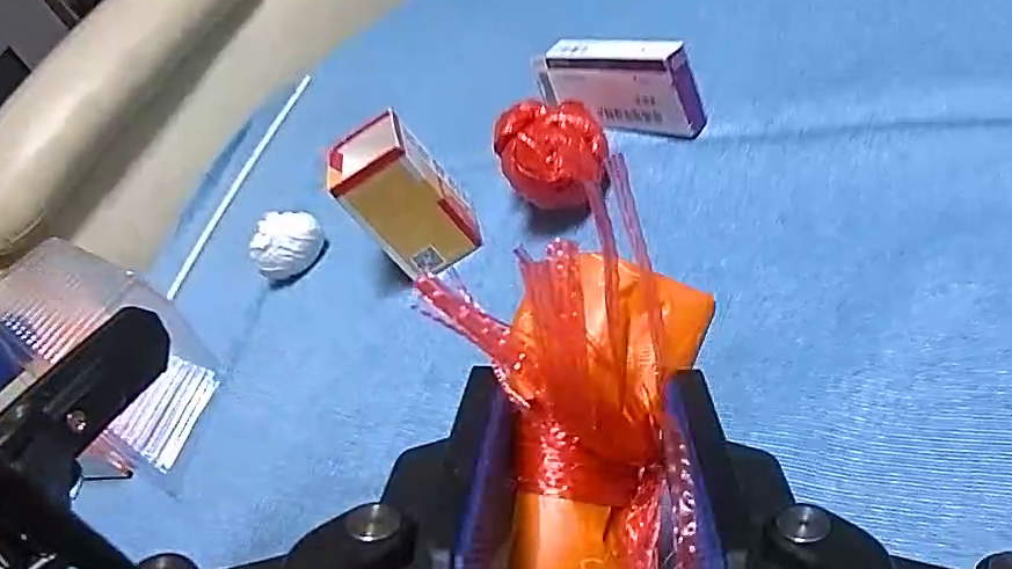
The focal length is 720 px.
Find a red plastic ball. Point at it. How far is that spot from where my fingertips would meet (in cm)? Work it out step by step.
Where the fingertips would meet: pixel (584, 395), depth ~ 12.9 cm
Red plastic ball: pixel (550, 148), depth ~ 35.0 cm
Forward = object depth - fingertip depth = 35.0 - 12.9 = 22.1 cm
Right of the fingertips ~ -1.5 cm
Down from the fingertips ~ -6.1 cm
Straight-line distance = sqrt(forward**2 + right**2 + down**2) = sqrt(22.1**2 + (-1.5)**2 + (-6.1)**2) = 23.0 cm
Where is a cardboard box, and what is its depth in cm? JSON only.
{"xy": [381, 174], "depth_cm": 35.9}
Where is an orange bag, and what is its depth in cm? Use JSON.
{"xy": [595, 436], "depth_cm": 12.0}
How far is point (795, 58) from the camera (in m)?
0.37
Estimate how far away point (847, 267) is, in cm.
26.3
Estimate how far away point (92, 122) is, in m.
0.66
